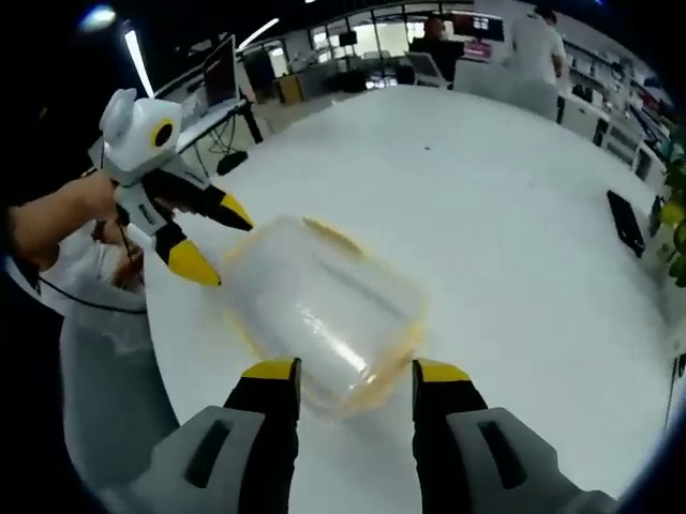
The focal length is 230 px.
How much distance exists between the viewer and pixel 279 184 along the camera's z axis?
39.2cm

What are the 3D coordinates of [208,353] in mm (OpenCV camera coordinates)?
(-173, 113, 215)

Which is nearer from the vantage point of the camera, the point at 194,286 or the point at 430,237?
the point at 430,237

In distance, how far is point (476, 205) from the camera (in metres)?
0.269

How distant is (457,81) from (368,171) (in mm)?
777

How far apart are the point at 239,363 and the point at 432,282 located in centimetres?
22.0

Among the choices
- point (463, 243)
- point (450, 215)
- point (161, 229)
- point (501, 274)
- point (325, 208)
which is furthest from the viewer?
point (325, 208)

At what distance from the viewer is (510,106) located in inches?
20.84

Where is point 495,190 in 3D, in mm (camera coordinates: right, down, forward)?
(213, -105, 280)

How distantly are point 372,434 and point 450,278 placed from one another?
16.5 centimetres

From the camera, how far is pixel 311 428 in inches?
6.13

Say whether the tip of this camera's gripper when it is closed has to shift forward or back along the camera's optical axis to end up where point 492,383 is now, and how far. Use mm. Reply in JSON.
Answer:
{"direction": "forward", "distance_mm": 19}

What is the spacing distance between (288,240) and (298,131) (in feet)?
1.510

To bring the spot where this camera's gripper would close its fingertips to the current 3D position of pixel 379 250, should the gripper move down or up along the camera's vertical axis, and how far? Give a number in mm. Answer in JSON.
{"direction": "up", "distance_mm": 67}

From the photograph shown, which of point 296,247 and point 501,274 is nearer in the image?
point 501,274

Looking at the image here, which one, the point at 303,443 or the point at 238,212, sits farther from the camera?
the point at 238,212

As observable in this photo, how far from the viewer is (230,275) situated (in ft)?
0.900

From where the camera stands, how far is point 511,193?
27.0 cm

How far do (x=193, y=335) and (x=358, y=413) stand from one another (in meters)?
0.229

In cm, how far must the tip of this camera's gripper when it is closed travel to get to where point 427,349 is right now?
7.9

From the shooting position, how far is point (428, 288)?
0.215 meters

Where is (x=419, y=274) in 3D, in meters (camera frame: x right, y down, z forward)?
(0.069, 0.015, 0.226)

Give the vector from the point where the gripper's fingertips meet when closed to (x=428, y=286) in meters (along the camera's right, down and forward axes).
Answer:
(0.064, -0.029, 0.089)

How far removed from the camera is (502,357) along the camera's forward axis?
0.158m

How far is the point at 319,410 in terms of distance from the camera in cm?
16.5

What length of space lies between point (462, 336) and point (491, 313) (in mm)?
39

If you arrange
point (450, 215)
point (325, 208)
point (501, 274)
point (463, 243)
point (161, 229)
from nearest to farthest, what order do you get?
point (161, 229), point (501, 274), point (463, 243), point (450, 215), point (325, 208)
